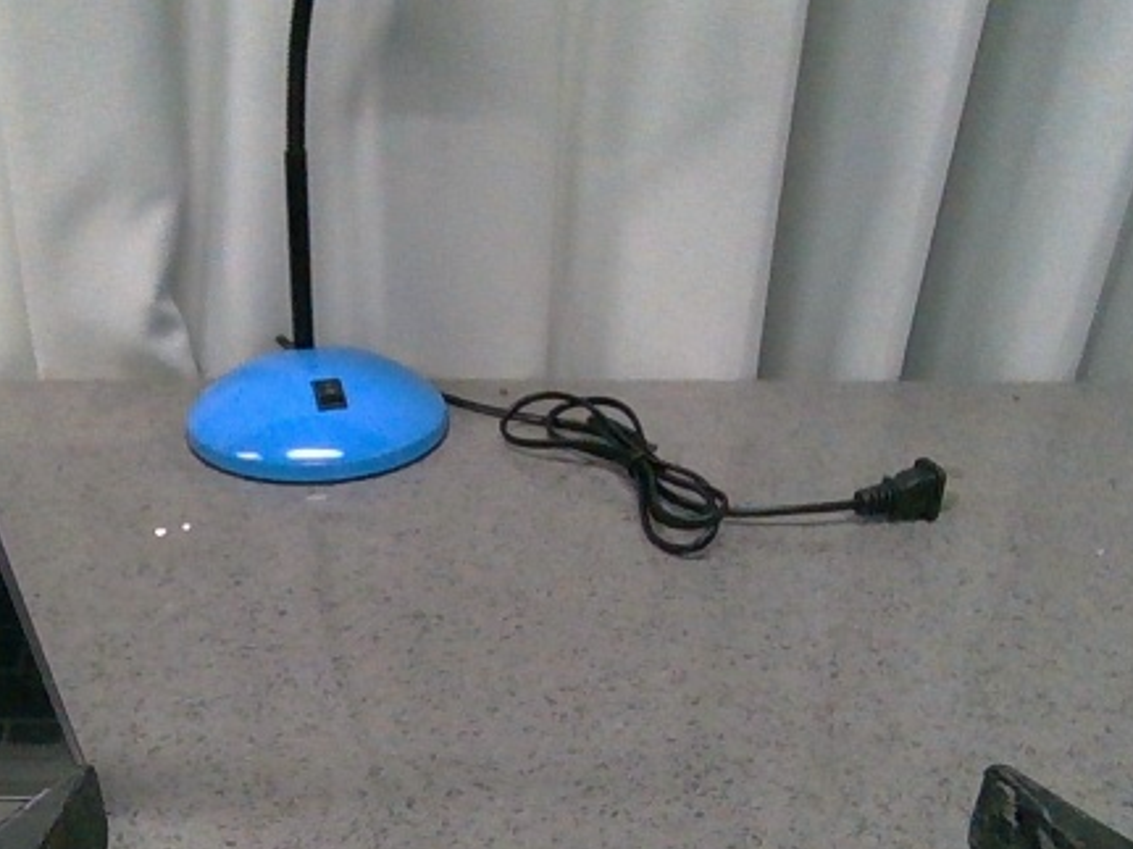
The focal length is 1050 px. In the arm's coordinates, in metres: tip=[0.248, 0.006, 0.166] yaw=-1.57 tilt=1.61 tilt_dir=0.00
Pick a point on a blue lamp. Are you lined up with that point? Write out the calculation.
Blue lamp: pixel (319, 416)
Where the gripper would land if lowered straight down: below the image
Error right in the image ≈ -0.068 m
Error up in the image ≈ 0.428 m
Image right, in the arm's axes = (cos(yaw), sin(yaw)) = (cos(-1.57), sin(-1.57)) = (0.001, -1.000)
Image up, in the arm's axes = (-sin(yaw), cos(yaw)) = (1.000, 0.001)
Move = error right × image right + error up × image up = -0.068 × (0.001, -1.000) + 0.428 × (1.000, 0.001) = (0.428, 0.068) m
Goal = tip + move = (0.248, 0.006) + (0.428, 0.068) = (0.676, 0.074) m
Length of the move = √(0.428² + 0.068²) = 0.433 m
Lined up (within 0.02 m)? 0.433 ≥ 0.02, so no
